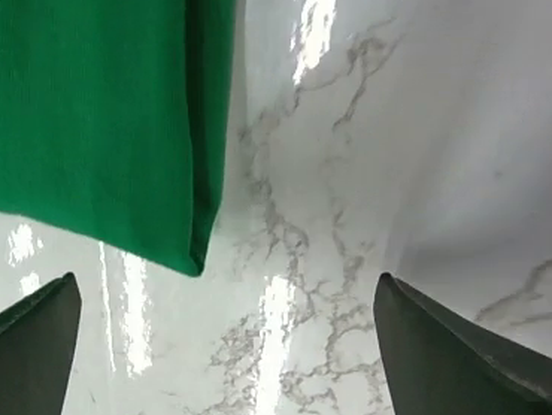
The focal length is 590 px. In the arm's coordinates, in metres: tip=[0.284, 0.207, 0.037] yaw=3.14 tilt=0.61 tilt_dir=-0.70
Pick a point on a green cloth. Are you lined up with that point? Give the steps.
Green cloth: at (2, 23)
Going straight down, the gripper lands at: (269, 245)
Error right in the picture ~ -0.069 m
Error up in the picture ~ 0.061 m
Picture right, in the arm's axes = (cos(yaw), sin(yaw)) = (cos(3.14), sin(3.14)) = (-1.000, 0.002)
Picture up, in the arm's axes = (-sin(yaw), cos(yaw)) = (-0.002, -1.000)
Move = error right * picture right + error up * picture up = -0.069 * (-1.000, 0.002) + 0.061 * (-0.002, -1.000) = (0.069, -0.061) m
New position = tip + move = (0.284, 0.207) + (0.069, -0.061) = (0.353, 0.146) m
Length of the move = sqrt(0.069**2 + (-0.061)**2) = 0.092 m
Lined up (within 0.02 m)? 0.092 >= 0.02, so no
